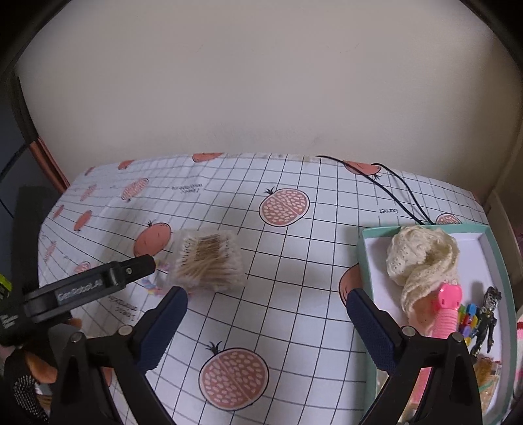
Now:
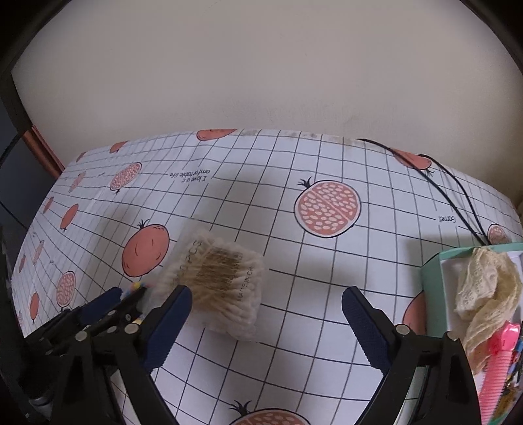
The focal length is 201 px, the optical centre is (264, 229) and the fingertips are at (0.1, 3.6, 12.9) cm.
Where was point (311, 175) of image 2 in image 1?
[274, 185]
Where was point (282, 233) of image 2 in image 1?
[249, 225]
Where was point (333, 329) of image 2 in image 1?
[282, 287]
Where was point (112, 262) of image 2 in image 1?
[125, 250]
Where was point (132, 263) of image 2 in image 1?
[141, 250]
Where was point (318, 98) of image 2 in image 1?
[285, 125]
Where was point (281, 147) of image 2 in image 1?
[255, 166]
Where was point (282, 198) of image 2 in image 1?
[252, 202]
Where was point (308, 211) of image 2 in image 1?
[269, 209]
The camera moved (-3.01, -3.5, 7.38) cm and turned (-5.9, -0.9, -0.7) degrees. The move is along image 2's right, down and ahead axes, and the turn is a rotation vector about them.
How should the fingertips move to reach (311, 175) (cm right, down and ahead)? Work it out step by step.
In image 1: (274, 185)
Lens distortion: small
With the camera's turn undone = (274, 185) rotated by (5.9, 0.9, 0.7) degrees = (278, 163)
Parallax in x = 278 - 311 = -33 px
Pixels from centre = 278 - 264 = 14 px
Depth = (focal length * move right - pixels from centre * move ahead) / parallax = (201 * (-3.01) - 14 * 7.38) / (-33) = (-605.01 - 103.32) / (-33) = -708.33 / (-33) = 21.5 cm
Right of the camera ~ 5.2 cm
Down from the camera ~ -6.1 cm
From the fingertips = (right, down, depth) - fingertips = (5.2, -6.1, 21.5) - (0.1, 3.6, 12.9) = (5.1, -9.7, 8.6) cm
Between the fingers? no
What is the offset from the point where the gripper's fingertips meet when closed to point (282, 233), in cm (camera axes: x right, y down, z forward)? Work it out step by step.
In image 1: (249, 225)
Lens distortion: small
With the camera's turn undone = (249, 225) rotated by (5.9, 0.9, 0.7) degrees = (252, 204)
Parallax in x = 252 - 282 = -30 px
Pixels from centre = 252 - 264 = -12 px
Depth = (focal length * move right - pixels from centre * move ahead) / parallax = (201 * (-3.01) - (-12) * 7.38) / (-30) = (-605.01 - (-88.56)) / (-30) = -516.45 / (-30) = 17.2 cm
Right of the camera = (x - centre x) * depth / focal length = (282 - 264) * 17.2 / 201 = 1.5 cm
Down from the camera = (y - centre y) * depth / focal length = (233 - 229) * 17.2 / 201 = 0.3 cm
From the fingertips = (right, down, depth) - fingertips = (1.5, 0.3, 17.2) - (0.1, 3.6, 12.9) = (1.4, -3.3, 4.3) cm
Between the fingers? no
